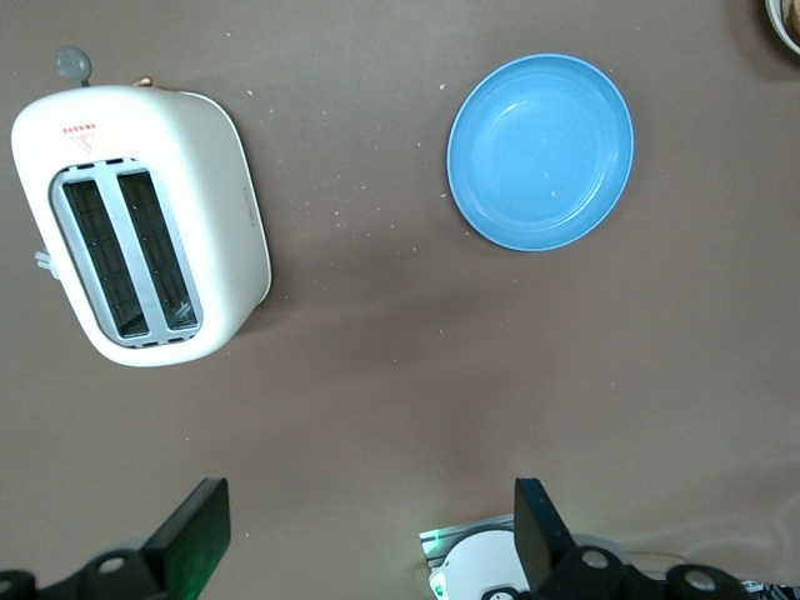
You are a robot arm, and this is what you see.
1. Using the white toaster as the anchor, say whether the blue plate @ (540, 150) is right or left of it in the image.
right
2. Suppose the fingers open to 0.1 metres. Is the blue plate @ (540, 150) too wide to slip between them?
yes
